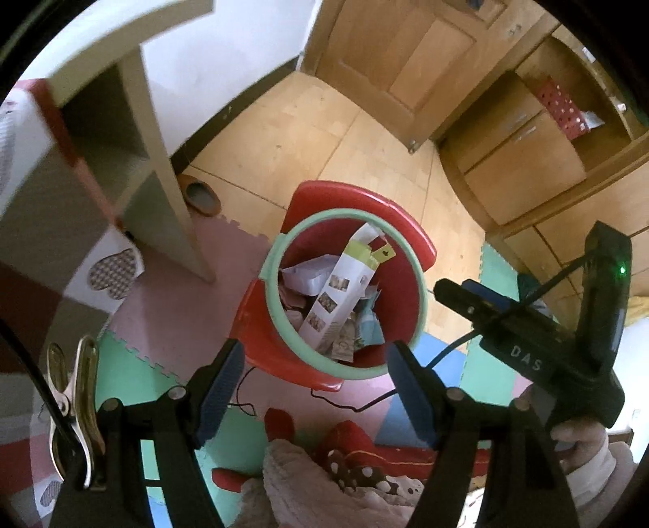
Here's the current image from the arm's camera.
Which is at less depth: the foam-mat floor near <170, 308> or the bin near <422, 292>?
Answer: the bin
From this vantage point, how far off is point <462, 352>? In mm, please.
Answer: 955 mm
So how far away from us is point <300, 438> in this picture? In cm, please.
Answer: 70.9 cm
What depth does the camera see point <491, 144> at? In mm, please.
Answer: 834 mm
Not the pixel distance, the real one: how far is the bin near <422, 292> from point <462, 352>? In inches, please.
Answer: 32.7 in
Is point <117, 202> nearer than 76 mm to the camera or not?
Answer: no
